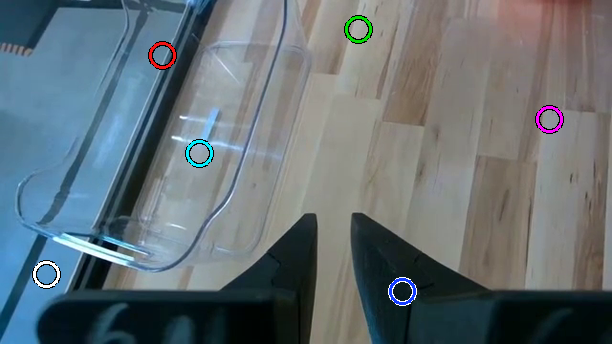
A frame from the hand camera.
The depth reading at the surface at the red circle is thirty-six centimetres.
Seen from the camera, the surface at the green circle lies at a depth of thirty-two centimetres.
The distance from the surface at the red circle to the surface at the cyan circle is thirteen centimetres.
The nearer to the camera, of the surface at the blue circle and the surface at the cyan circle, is the surface at the blue circle.
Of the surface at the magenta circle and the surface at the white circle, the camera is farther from the surface at the white circle.
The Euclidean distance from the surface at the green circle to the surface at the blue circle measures thirty-two centimetres.
